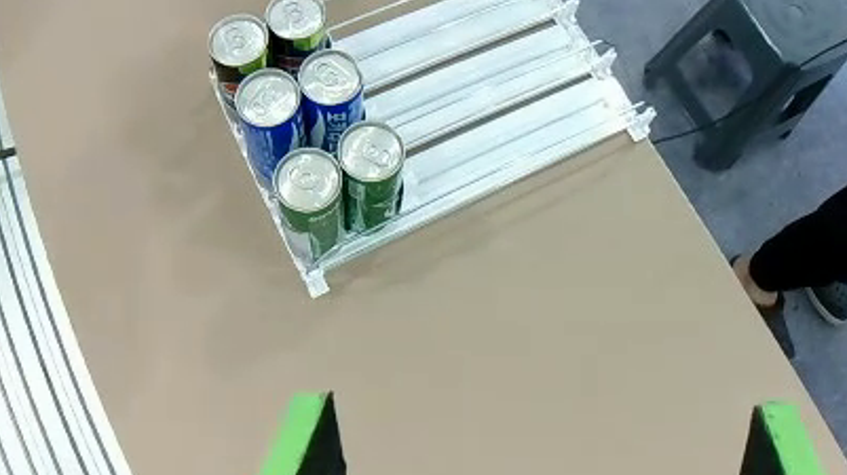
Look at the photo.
What's the green can at <368, 148>'s width?
(1) 42 mm (2) 23 mm
1
